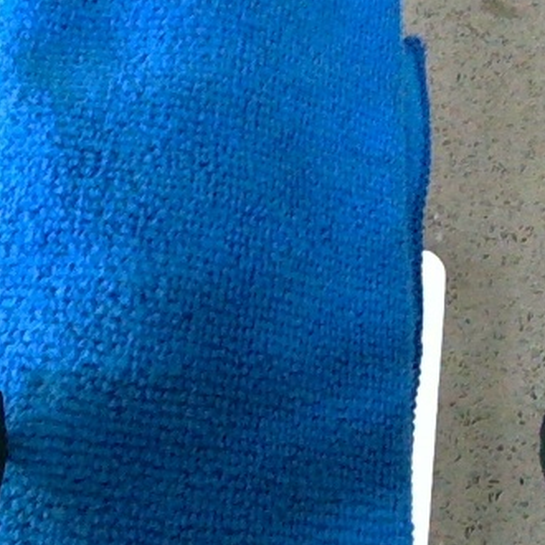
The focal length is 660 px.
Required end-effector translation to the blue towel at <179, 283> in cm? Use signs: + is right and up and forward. [-1.3, +1.5, +1.5]
